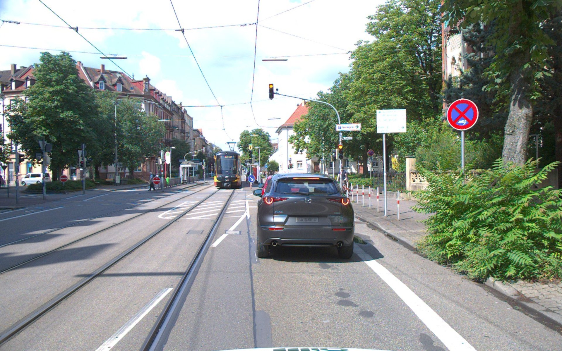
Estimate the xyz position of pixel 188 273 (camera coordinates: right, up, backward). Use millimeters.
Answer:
(-1512, -1497, -7377)

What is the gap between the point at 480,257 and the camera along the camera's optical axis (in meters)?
7.45

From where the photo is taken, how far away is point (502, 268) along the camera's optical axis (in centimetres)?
695

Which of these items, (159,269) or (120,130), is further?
(120,130)

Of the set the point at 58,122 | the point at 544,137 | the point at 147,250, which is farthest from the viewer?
the point at 58,122

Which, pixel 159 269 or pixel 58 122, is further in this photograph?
pixel 58 122

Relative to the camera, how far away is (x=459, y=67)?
1588cm

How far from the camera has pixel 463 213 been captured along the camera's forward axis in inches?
329

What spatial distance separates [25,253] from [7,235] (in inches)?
171

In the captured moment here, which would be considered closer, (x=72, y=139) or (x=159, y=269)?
(x=159, y=269)

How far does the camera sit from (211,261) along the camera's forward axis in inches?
326

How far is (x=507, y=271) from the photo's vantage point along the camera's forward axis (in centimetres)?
686

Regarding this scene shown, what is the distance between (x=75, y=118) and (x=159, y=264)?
43.2m

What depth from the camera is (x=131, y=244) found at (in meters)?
10.4

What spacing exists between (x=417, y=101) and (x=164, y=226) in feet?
86.2

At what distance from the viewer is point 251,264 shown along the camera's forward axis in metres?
8.06

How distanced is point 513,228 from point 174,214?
13184 millimetres

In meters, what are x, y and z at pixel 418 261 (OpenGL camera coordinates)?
(2.45, -1.55, -8.70)

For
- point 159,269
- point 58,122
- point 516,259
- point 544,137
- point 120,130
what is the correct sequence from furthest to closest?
point 120,130
point 58,122
point 544,137
point 159,269
point 516,259

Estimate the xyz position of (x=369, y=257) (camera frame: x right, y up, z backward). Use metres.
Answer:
(1.58, -1.53, -8.94)

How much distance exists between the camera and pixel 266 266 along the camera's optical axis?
25.7 feet

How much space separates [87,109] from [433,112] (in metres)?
34.3

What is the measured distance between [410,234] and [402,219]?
2754 mm
